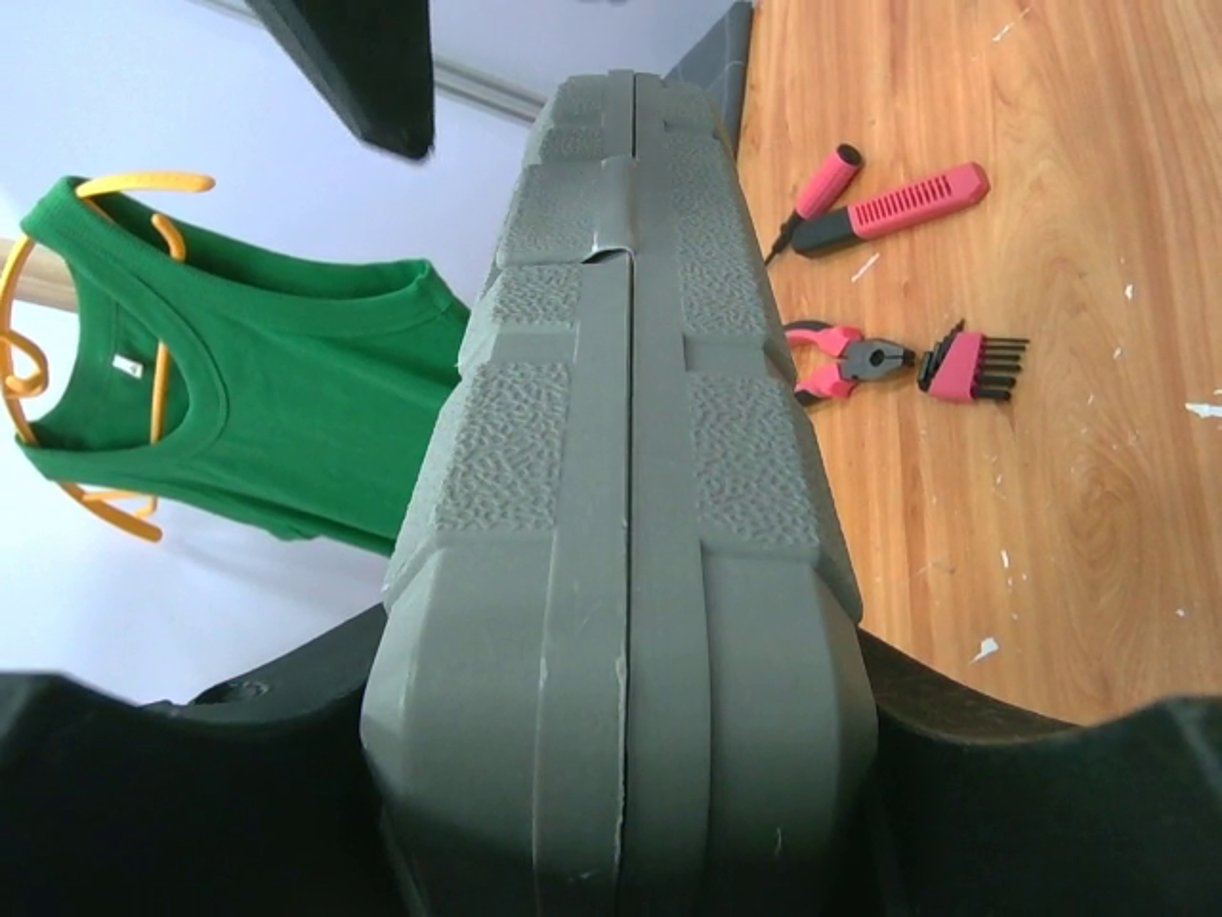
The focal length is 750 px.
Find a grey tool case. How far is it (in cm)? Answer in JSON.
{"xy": [545, 730], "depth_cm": 4.1}
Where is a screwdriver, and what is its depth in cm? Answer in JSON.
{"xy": [842, 163], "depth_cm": 49.4}
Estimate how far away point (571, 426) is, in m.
0.08
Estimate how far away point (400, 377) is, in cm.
47.0
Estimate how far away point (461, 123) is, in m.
0.90
